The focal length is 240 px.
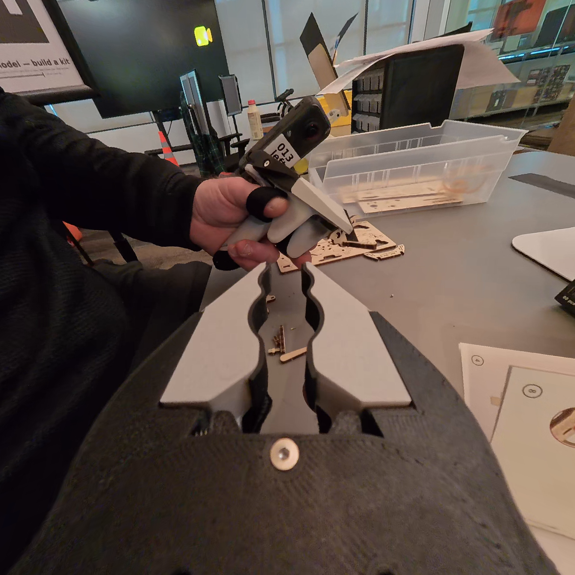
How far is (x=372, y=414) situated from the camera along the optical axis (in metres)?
0.061

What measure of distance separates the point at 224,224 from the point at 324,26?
207.43 inches

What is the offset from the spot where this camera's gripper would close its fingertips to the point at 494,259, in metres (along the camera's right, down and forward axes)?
(0.248, -0.019, 0.137)

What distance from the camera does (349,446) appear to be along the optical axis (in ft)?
0.166

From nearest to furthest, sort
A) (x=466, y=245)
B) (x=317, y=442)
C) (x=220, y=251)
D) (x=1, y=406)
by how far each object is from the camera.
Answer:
(x=317, y=442) → (x=1, y=406) → (x=220, y=251) → (x=466, y=245)

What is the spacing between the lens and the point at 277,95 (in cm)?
411.2

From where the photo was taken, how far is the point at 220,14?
354.0 cm

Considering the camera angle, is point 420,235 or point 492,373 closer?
point 492,373

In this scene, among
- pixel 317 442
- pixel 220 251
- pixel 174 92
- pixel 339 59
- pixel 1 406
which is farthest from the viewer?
pixel 339 59

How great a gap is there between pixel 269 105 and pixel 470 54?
4.542 meters

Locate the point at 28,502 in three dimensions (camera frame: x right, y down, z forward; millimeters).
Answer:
(-162, 134, 150)

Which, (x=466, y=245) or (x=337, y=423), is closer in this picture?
(x=337, y=423)

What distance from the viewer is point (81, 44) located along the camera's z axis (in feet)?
8.534

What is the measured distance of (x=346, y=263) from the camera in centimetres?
32.2

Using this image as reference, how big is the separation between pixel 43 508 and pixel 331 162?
441 mm

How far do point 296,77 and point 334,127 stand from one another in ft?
12.285

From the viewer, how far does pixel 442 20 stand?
3.440m

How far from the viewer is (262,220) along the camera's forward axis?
22.8 cm

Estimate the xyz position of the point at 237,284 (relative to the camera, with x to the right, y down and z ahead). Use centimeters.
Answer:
(-2.2, -0.1, 10.9)

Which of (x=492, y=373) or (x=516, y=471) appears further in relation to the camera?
(x=492, y=373)

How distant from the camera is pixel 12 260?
0.169 m

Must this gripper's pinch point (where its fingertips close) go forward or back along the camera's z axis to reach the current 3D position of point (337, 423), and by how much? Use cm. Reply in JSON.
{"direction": "back", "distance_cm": 9.4}

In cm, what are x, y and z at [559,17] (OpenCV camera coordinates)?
(378.4, -375.9, 335.9)

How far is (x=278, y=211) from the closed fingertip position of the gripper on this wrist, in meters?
0.080

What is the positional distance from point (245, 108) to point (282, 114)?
2.750 m

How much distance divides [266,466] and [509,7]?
6030 millimetres

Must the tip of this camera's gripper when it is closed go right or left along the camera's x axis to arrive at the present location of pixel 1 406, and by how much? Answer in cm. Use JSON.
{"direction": "left", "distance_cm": 17.4}
